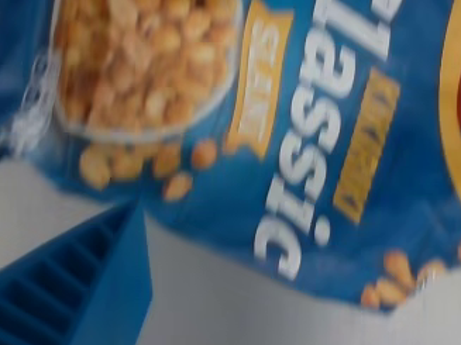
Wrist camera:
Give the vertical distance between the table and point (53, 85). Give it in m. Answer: It's 0.035 metres up.
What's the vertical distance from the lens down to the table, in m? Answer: It's 0.309 metres up.
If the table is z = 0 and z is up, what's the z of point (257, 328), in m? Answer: Its height is 0.000 metres.
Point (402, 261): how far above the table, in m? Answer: It's 0.031 metres up.
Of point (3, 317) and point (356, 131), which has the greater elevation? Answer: Point (3, 317) is higher.
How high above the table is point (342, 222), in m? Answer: It's 0.024 metres up.
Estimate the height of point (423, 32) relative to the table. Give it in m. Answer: It's 0.022 metres up.
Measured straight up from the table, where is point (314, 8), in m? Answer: Its height is 0.017 metres.
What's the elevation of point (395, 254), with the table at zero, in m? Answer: Its height is 0.030 metres.
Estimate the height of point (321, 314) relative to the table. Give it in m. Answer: It's 0.000 metres up.
